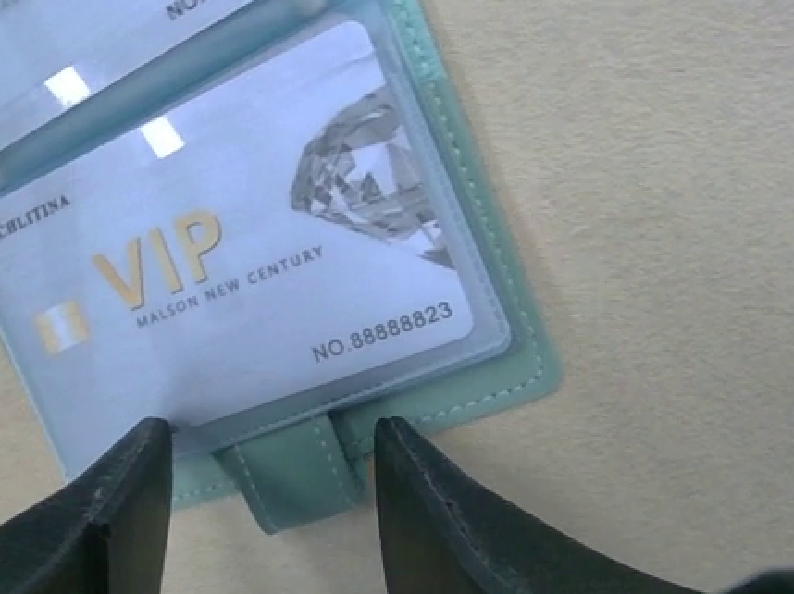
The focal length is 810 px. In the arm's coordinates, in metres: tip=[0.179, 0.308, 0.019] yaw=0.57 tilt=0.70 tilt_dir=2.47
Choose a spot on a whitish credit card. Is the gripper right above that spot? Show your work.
Whitish credit card: at (217, 267)
Going straight down, the gripper lands at: (272, 430)
Offset right in the picture ≈ -0.010 m
Offset up in the picture ≈ 0.030 m
Picture right, in the arm's axes = (cos(yaw), sin(yaw)) = (cos(0.57), sin(0.57)) = (0.842, 0.540)
Picture up, in the arm's axes = (-sin(yaw), cos(yaw)) = (-0.540, 0.842)
Move = offset right × picture right + offset up × picture up = -0.010 × (0.842, 0.540) + 0.030 × (-0.540, 0.842) = (-0.025, 0.020) m
New position = tip + move = (0.179, 0.308) + (-0.025, 0.020) = (0.154, 0.328) m
Length of the move = √((-0.025)² + 0.020²) = 0.032 m
Lined up (within 0.02 m)? 0.032 ≥ 0.02, so no
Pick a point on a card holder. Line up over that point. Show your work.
Card holder: at (147, 60)
Going straight down, the gripper lands at: (272, 430)
Offset right in the picture ≈ -0.023 m
Offset up in the picture ≈ 0.067 m
Picture right, in the arm's axes = (cos(yaw), sin(yaw)) = (cos(0.57), sin(0.57)) = (0.842, 0.540)
Picture up, in the arm's axes = (-sin(yaw), cos(yaw)) = (-0.540, 0.842)
Move = offset right × picture right + offset up × picture up = -0.023 × (0.842, 0.540) + 0.067 × (-0.540, 0.842) = (-0.056, 0.044) m
New position = tip + move = (0.179, 0.308) + (-0.056, 0.044) = (0.123, 0.352) m
Length of the move = √((-0.056)² + 0.044²) = 0.071 m
Lined up before moving (within 0.02 m)? 0.071 ≥ 0.02, so no
